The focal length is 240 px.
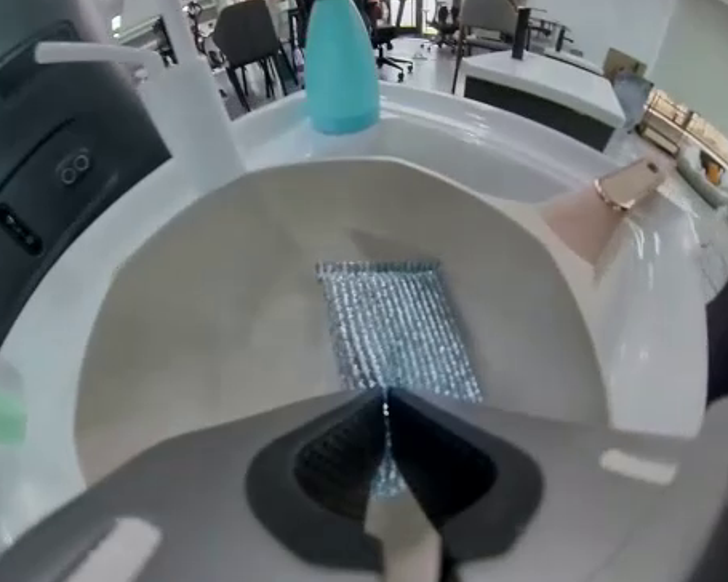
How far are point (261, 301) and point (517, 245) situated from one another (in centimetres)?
20.5

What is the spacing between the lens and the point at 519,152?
19.3 centimetres

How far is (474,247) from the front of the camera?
0.500ft

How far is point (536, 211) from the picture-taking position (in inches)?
5.05

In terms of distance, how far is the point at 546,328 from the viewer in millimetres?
119

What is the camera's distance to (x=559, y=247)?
11.6 cm

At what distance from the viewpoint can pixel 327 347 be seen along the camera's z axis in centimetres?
20.7

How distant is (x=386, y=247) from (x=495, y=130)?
0.185m

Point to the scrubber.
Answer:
(400, 331)

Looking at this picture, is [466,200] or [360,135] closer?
[466,200]

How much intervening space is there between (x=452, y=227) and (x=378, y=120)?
0.178 meters

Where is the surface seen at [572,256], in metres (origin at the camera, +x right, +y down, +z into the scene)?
(0.122, -0.018, 0.112)

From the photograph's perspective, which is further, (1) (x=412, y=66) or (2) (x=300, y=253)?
(1) (x=412, y=66)

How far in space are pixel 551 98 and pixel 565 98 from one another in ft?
0.106

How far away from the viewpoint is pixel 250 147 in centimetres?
22.0

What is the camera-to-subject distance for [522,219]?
0.415 ft

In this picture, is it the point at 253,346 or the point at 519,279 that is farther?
the point at 253,346

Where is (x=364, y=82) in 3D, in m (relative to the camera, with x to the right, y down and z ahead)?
(-0.003, -0.211, 0.193)

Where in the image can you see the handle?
(631, 186)
